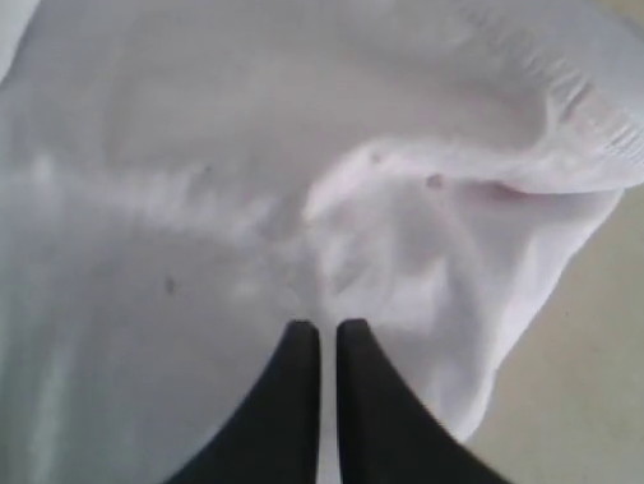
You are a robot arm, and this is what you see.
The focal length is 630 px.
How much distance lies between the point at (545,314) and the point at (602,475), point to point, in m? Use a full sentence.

Between the point at (545,314) and the point at (602,475), the distance is 0.059 m.

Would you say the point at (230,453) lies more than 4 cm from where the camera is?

Yes

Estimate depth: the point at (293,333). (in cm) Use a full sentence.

The estimated depth of the point at (293,333) from the camera is 11.2 cm.

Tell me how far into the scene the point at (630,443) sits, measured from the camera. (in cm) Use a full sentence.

From the viewpoint of this photo, the point at (630,443) is 21.6 cm away.

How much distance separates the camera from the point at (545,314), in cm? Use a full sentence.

Looking through the camera, the point at (545,314) is about 20.7 cm away.

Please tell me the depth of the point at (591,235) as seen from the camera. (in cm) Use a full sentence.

Seen from the camera, the point at (591,235) lies at a depth of 20.8 cm.

